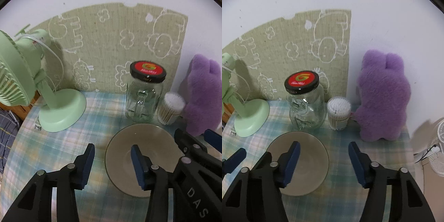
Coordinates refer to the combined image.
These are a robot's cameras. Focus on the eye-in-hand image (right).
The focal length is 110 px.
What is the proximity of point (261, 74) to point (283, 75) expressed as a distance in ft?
0.294

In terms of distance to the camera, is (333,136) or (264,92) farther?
(264,92)

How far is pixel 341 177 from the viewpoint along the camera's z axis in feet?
0.653

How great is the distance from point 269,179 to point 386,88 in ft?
0.741

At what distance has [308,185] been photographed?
5.51 inches

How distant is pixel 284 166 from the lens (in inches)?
2.74

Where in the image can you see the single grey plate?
[311,164]

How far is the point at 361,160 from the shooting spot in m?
0.083

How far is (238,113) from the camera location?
257 mm

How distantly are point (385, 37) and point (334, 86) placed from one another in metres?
0.205

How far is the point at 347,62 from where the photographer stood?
250mm

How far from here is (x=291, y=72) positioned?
28.1 centimetres

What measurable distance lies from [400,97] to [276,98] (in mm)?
403

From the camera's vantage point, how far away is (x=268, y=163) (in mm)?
107

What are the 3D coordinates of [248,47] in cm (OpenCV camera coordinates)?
(-25.1, -20.3, 19.7)

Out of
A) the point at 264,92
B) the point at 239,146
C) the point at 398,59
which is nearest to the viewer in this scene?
the point at 398,59

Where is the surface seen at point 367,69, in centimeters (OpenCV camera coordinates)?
(7.6, -9.0, 21.0)

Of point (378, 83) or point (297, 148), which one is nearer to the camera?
point (297, 148)
